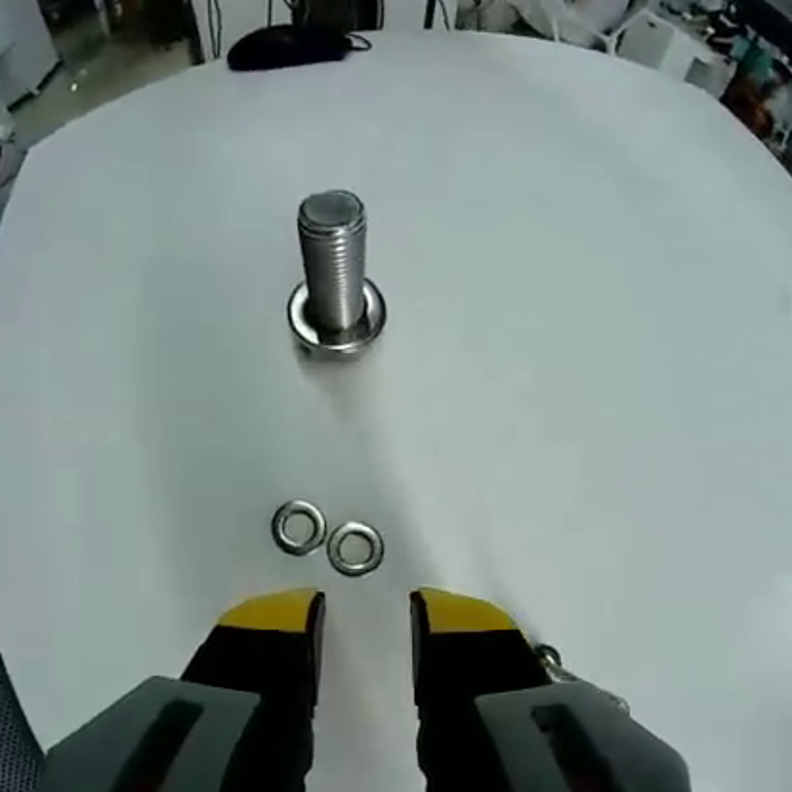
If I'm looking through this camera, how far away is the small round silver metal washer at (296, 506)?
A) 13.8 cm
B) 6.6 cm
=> A
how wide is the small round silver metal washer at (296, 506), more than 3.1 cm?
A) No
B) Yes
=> A
